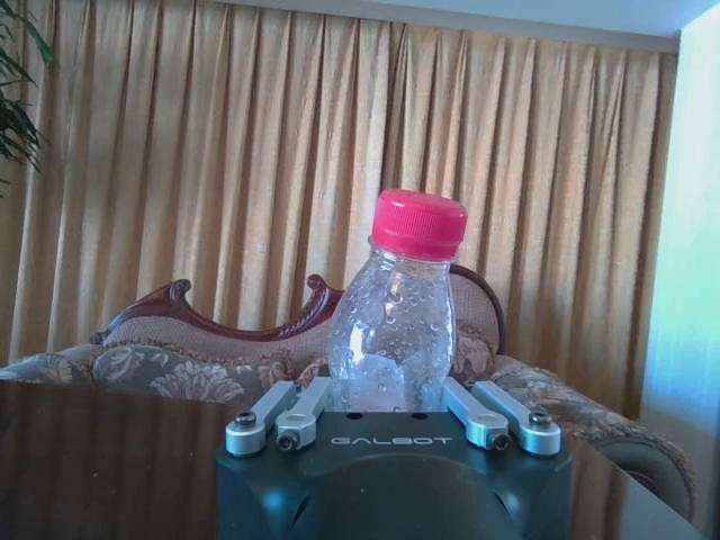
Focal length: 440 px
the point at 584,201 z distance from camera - 2.416 metres
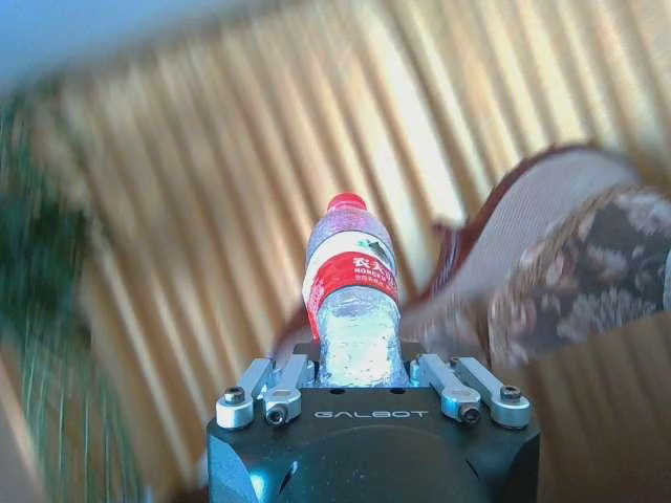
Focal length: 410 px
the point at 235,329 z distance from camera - 2.228 metres
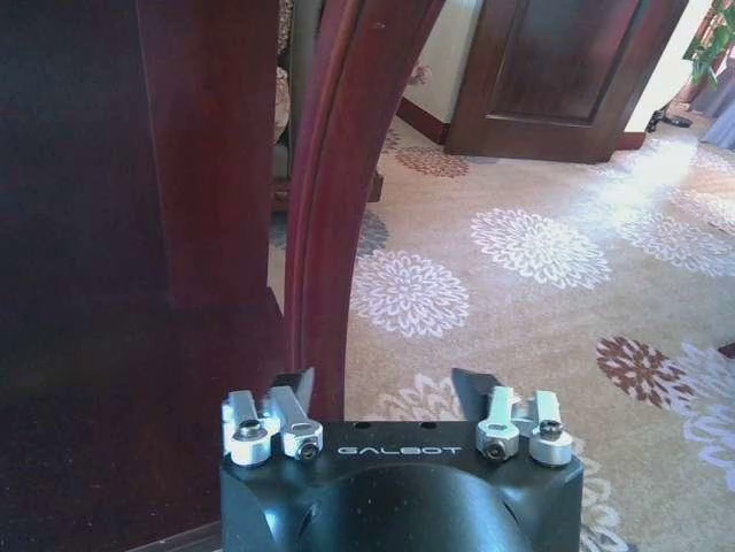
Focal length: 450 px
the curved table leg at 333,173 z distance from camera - 0.392 metres
